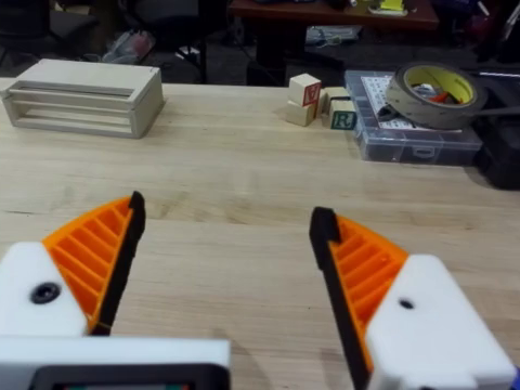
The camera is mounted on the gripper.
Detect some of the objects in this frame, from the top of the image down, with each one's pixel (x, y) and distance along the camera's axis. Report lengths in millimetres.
- plastic bag: [316, 36]; 3062 mm
- plastic bag: [130, 47]; 2840 mm
- wooden letter block: [303, 89]; 509 mm
- wooden letter block: [334, 92]; 558 mm
- tape roll: [471, 98]; 472 mm
- wooden box: [125, 101]; 505 mm
- wooden letter block: [324, 101]; 556 mm
- wooden letter block: [296, 114]; 538 mm
- wooden letter block: [342, 114]; 522 mm
- clear plastic organizer case: [378, 142]; 463 mm

